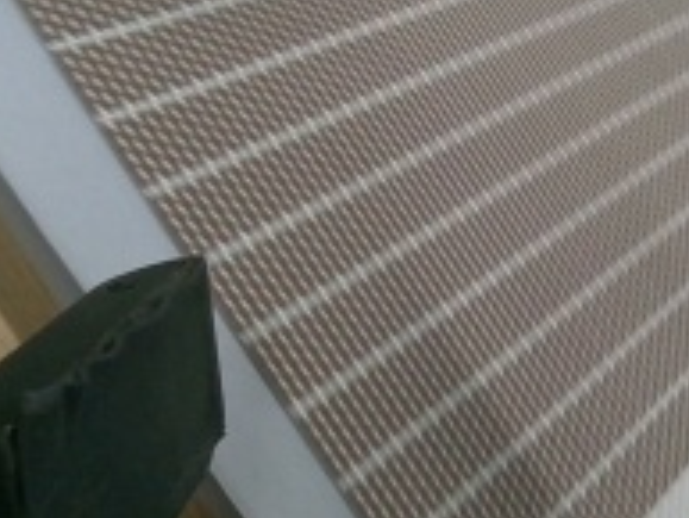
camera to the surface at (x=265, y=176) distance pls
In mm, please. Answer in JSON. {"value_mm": 128}
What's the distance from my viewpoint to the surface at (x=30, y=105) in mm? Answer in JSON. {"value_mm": 120}
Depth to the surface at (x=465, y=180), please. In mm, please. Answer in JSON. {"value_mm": 141}
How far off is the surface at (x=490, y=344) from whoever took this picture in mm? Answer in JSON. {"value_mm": 131}
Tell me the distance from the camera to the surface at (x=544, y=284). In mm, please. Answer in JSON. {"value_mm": 139}
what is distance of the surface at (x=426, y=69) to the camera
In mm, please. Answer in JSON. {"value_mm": 147}
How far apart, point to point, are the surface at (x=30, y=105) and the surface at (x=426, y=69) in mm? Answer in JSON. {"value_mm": 67}
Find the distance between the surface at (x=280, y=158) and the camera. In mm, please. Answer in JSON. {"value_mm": 130}
